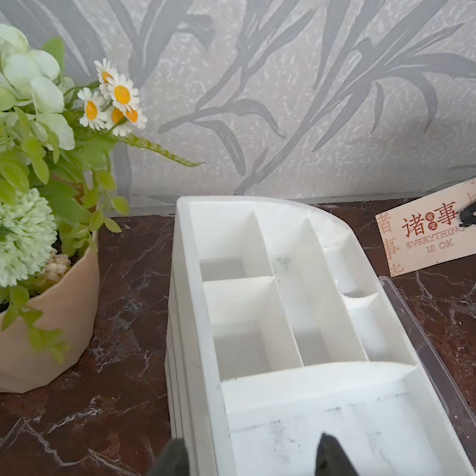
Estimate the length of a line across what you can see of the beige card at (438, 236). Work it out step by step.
Physical size ≈ 8.9 cm
Endpoints: (424, 197), (448, 260)
Size in the image = √((448 - 424)² + (260 - 197)²) = 67 px
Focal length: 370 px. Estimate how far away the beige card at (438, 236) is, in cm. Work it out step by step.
Depth = focal length × physical size / size in the image = 370 × 8.9 / 67 = 49.1 cm
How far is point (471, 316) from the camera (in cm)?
62.8
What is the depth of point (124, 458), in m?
0.40
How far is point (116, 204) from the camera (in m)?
0.30
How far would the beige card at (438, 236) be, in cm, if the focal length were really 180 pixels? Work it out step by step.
Depth = focal length × physical size / size in the image = 180 × 8.9 / 67 = 23.9 cm
